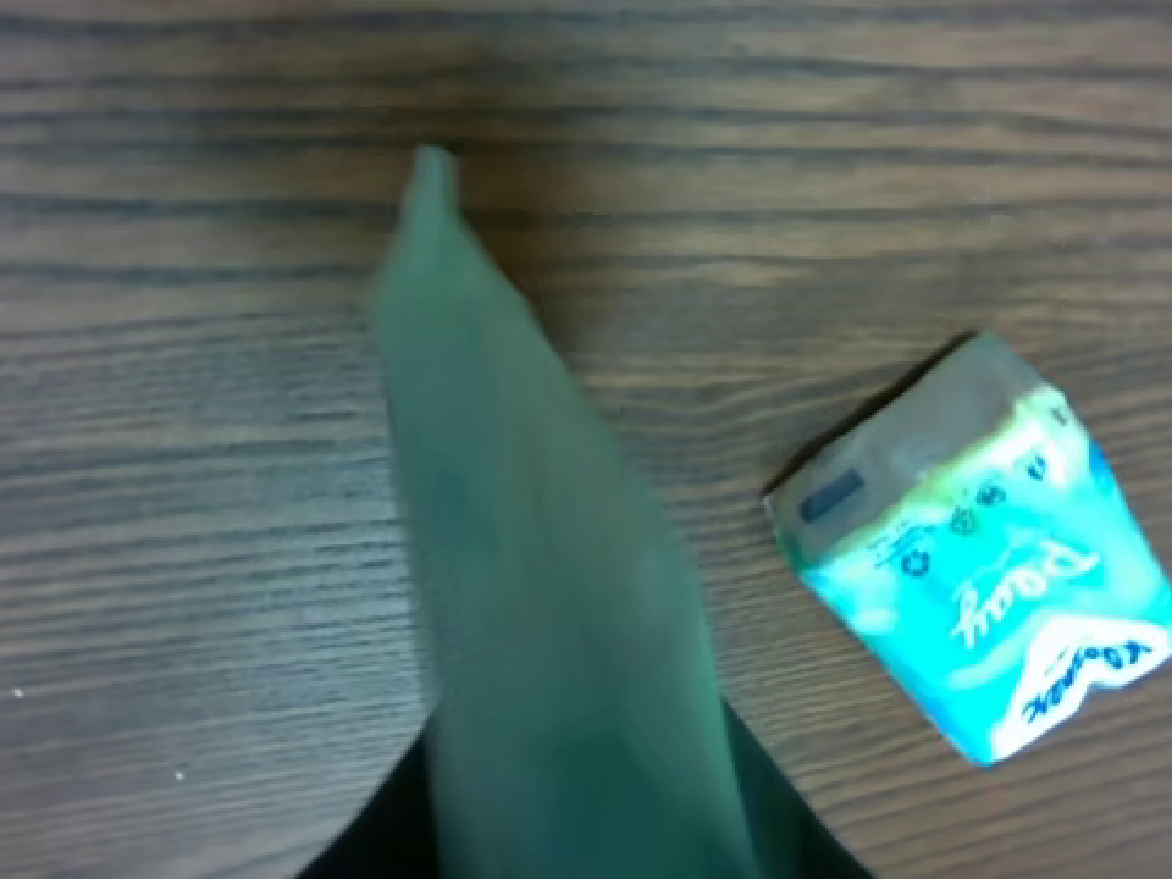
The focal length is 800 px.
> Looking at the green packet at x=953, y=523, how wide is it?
Around 0.051 m.
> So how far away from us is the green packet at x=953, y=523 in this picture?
Around 0.133 m.
